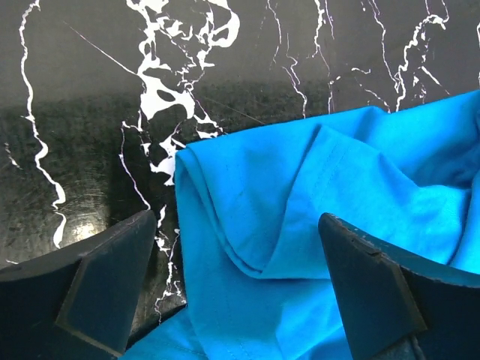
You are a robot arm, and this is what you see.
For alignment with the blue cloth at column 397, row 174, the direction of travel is right.
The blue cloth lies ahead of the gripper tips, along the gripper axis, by 2.4 cm.
